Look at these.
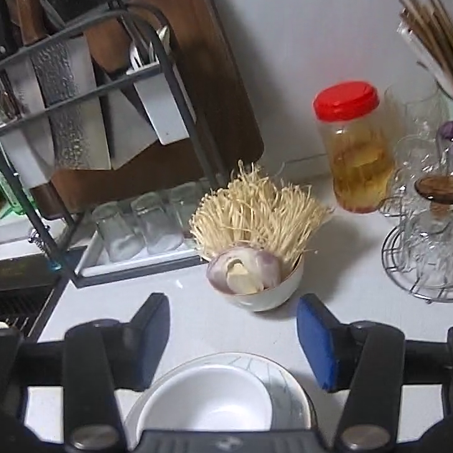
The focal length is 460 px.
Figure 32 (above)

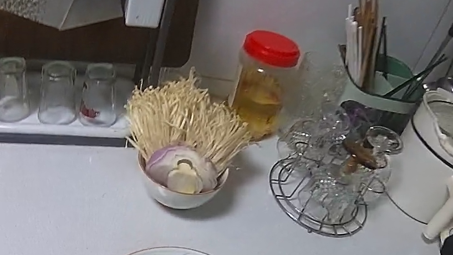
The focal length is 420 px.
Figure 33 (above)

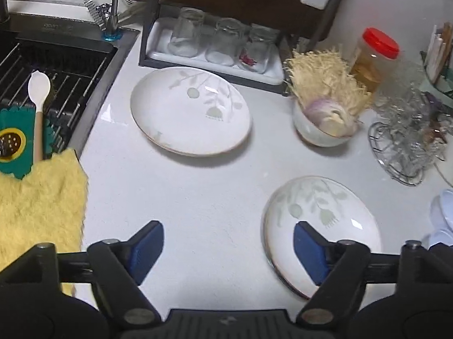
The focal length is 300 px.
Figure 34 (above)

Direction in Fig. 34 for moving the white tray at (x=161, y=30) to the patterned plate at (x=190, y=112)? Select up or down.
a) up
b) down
b
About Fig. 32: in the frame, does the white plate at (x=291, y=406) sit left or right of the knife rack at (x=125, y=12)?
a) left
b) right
b
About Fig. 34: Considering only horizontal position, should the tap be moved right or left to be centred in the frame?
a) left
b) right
b
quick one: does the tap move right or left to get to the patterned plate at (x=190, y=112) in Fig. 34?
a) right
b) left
a
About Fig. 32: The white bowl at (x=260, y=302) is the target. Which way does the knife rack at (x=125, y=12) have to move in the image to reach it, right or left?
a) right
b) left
a
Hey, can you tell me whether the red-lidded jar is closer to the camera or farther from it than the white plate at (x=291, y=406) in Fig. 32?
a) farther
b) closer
a
